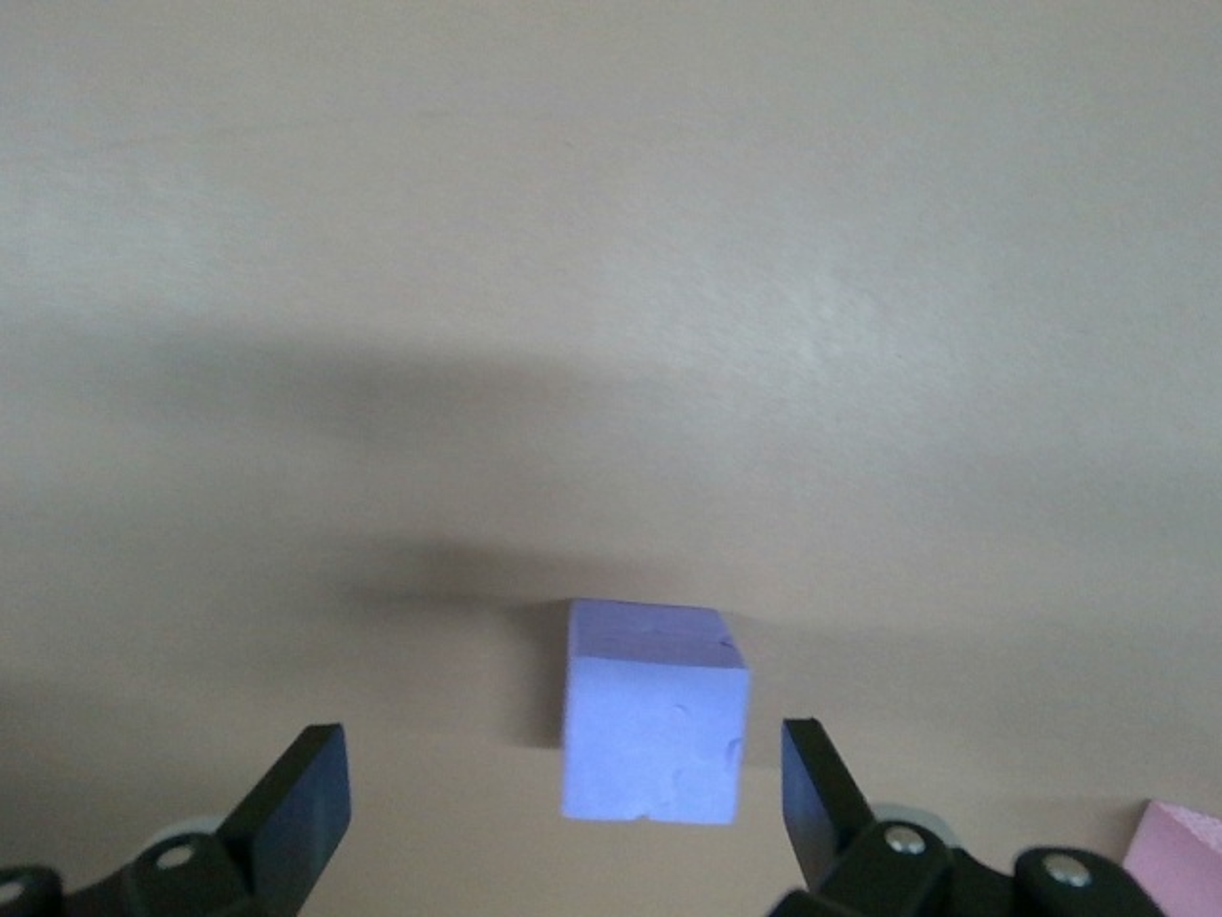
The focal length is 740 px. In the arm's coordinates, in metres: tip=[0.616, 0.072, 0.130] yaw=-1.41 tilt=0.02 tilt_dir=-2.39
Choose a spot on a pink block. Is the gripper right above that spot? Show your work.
Pink block: pixel (1173, 858)
Spot straight below the gripper: (582, 568)
Error right in the picture ≈ 0.237 m
Error up in the picture ≈ -0.119 m
Picture right, in the arm's axes = (cos(yaw), sin(yaw)) = (cos(-1.41), sin(-1.41)) = (0.160, -0.987)
Picture up, in the arm's axes = (-sin(yaw), cos(yaw)) = (0.987, 0.160)
Move = error right · picture right + error up · picture up = 0.237 · (0.160, -0.987) + (-0.119) · (0.987, 0.160) = (-0.080, -0.253) m
Goal = tip + move = (0.616, 0.072) + (-0.080, -0.253) = (0.536, -0.181) m
Distance to move = √((-0.080)² + (-0.253)²) = 0.265 m
Lined up (within 0.02 m)? 0.265 ≥ 0.02, so no
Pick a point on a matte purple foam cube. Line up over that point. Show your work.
Matte purple foam cube: pixel (659, 679)
Spot straight below the gripper: (582, 568)
Error right in the picture ≈ 0.027 m
Error up in the picture ≈ -0.024 m
Picture right, in the arm's axes = (cos(yaw), sin(yaw)) = (cos(-1.41), sin(-1.41)) = (0.160, -0.987)
Picture up, in the arm's axes = (-sin(yaw), cos(yaw)) = (0.987, 0.160)
Move = error right · picture right + error up · picture up = 0.027 · (0.160, -0.987) + (-0.024) · (0.987, 0.160) = (-0.019, -0.030) m
Goal = tip + move = (0.616, 0.072) + (-0.019, -0.030) = (0.597, 0.042) m
Distance to move = √((-0.019)² + (-0.030)²) = 0.036 m
Already lined up (within 0.02 m)? 0.036 ≥ 0.02, so no
